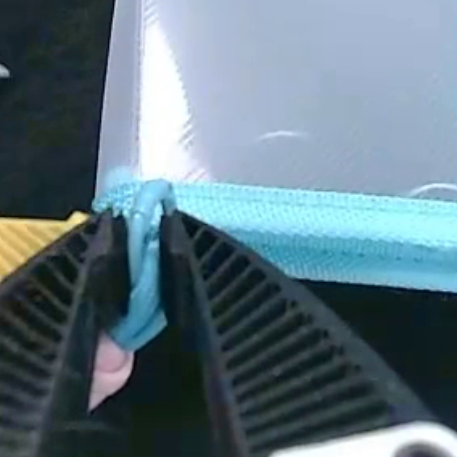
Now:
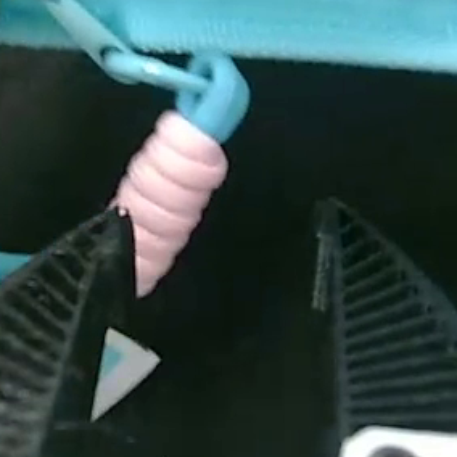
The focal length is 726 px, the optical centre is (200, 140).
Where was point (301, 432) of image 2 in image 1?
out of view
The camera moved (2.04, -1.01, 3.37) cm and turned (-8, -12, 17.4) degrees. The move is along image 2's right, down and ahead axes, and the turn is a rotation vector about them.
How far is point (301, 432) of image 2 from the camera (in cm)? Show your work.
In image 1: out of view, so can't triangulate
Depth ≈ 15.6 cm
